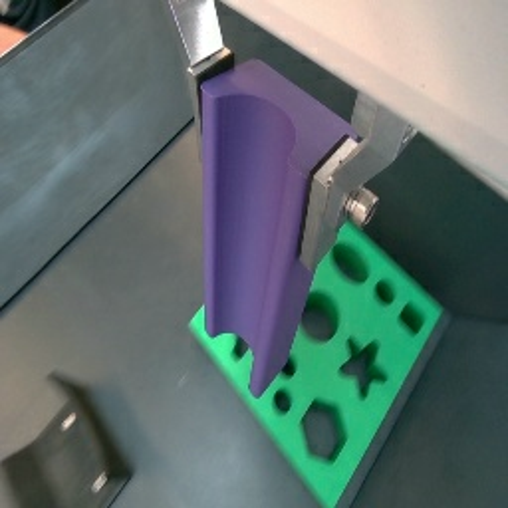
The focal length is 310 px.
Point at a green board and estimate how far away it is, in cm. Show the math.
Position in the image: (366, 326)
Edges: (257, 415), (424, 290)
Span in pixels = sqrt((424 - 257)^2 + (415 - 290)^2) = 209 px
True span ≈ 24.5 cm
Depth = focal length * true span / span in pixels = 310 * 24.5 / 209 = 36.3 cm
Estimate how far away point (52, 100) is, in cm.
48.3
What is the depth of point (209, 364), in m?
0.434
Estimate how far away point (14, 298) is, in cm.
48.4
